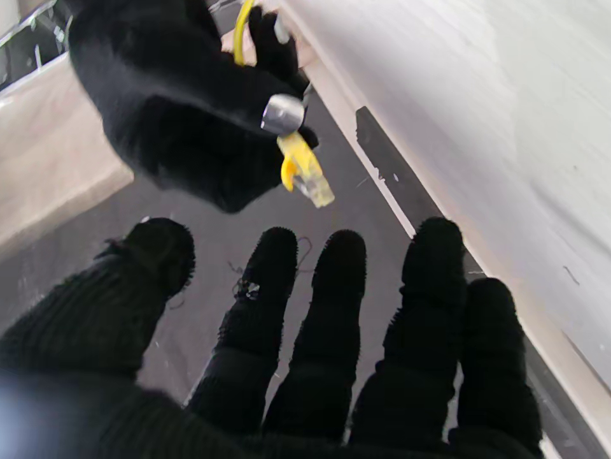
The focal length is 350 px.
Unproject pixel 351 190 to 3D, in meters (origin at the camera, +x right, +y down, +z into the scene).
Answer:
(0.077, -0.067, 0.603)

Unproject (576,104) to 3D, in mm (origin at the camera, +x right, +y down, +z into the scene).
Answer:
(154, -71, 208)

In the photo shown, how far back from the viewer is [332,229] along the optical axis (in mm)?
587

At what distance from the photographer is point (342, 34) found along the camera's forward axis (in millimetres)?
485

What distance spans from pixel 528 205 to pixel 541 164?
0.06 m

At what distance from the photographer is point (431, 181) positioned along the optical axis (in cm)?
50.4

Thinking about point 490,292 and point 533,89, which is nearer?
point 490,292

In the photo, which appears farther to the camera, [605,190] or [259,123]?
[605,190]

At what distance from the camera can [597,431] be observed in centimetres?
41.3

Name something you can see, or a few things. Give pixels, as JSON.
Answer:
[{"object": "clear plug", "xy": [308, 173]}]

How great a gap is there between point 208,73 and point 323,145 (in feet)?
1.81

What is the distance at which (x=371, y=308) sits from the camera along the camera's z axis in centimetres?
52.4

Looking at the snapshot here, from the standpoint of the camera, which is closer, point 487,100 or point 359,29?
point 487,100

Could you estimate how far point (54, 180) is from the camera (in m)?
0.83

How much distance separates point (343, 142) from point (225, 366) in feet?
1.89

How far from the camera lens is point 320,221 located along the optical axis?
0.60 metres

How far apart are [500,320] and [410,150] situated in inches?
17.03

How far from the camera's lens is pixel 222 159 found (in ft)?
0.56
